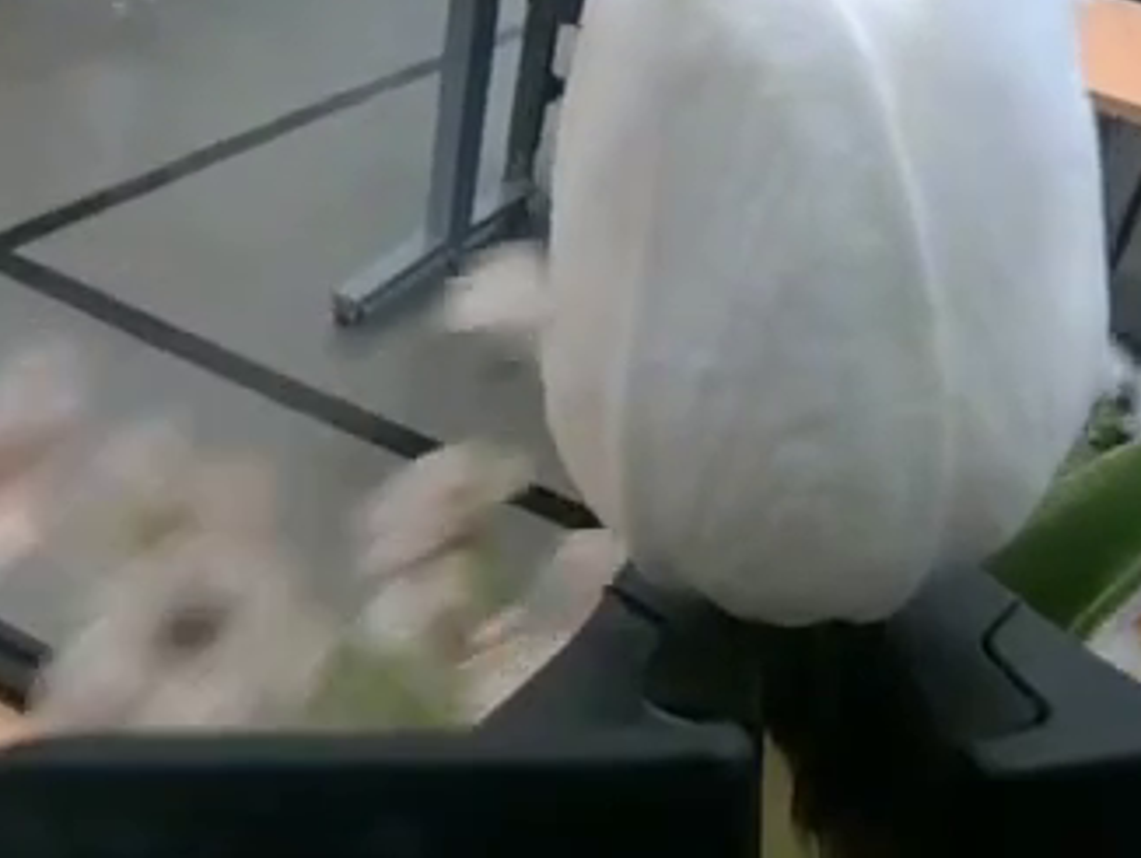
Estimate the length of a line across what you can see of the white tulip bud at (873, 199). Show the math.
Actual size ≈ 3.9 cm
Endpoints: (551, 199), (1100, 199)
Size in pixels = 1100 - 551 = 549 px
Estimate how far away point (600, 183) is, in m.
0.078
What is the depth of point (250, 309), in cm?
210.3
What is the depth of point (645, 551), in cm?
7.8
